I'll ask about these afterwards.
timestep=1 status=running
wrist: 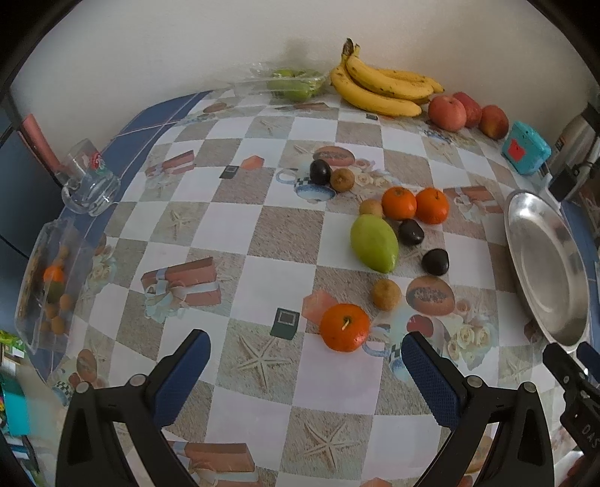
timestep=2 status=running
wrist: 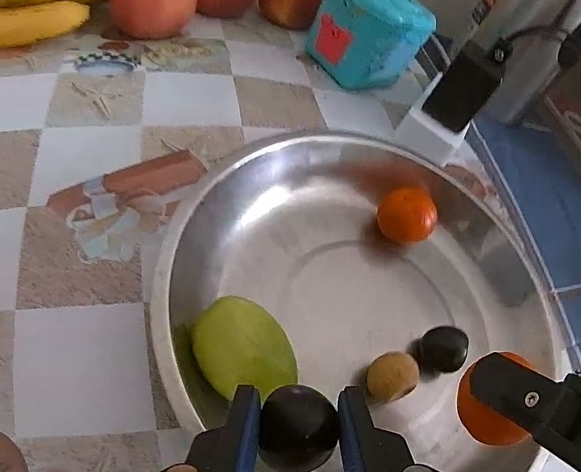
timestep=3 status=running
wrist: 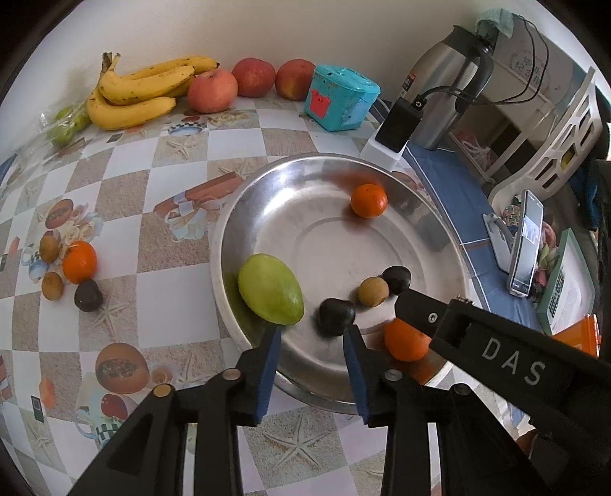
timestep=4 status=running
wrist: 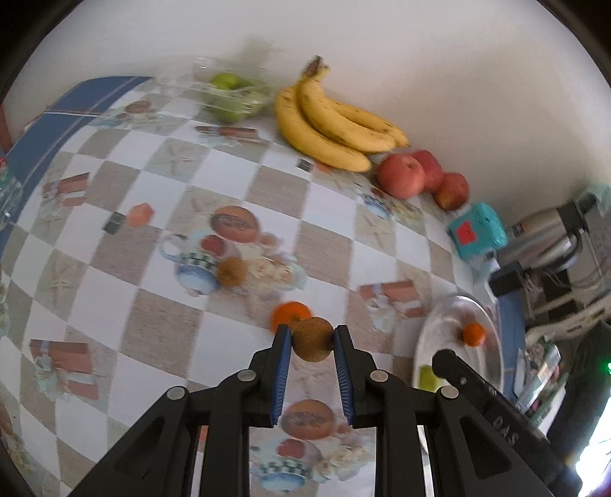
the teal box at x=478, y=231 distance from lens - 315 millimeters
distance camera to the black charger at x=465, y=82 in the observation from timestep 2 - 268 millimeters
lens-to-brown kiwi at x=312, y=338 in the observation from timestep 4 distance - 115 millimeters
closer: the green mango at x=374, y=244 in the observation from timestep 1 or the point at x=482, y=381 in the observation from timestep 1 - the point at x=482, y=381 in the observation from timestep 1
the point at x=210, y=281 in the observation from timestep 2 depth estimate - 196 millimeters
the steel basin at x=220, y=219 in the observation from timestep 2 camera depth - 205 millimeters
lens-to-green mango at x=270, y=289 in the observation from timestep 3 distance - 145 millimeters
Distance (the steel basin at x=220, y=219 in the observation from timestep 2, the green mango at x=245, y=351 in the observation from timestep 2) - 76 millimeters
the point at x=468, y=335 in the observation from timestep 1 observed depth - 168 millimeters
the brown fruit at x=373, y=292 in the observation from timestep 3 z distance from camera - 180 millimeters
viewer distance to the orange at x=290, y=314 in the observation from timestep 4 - 181 millimeters
